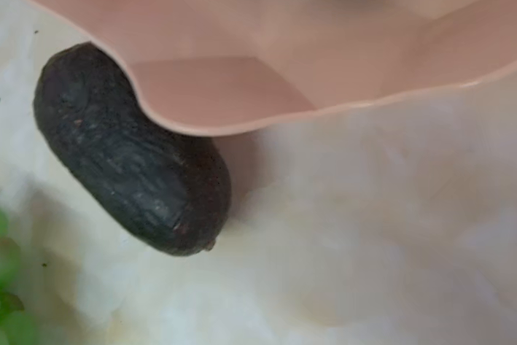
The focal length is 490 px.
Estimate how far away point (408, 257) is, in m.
0.19
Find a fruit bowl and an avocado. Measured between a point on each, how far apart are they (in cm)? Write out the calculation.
Fruit bowl: pixel (243, 39), depth ≈ 19.9 cm
Avocado: pixel (155, 176), depth ≈ 16.9 cm
Gap in the image plane ≈ 5.6 cm
Depth gap = 19.9 − 16.9 = 3.0 cm
Total distance = √(gap in the image plane² + depth gap²) = √(5.6² + 3.0²) = 6.4 cm
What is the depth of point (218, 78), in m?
0.17
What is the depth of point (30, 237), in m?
0.22
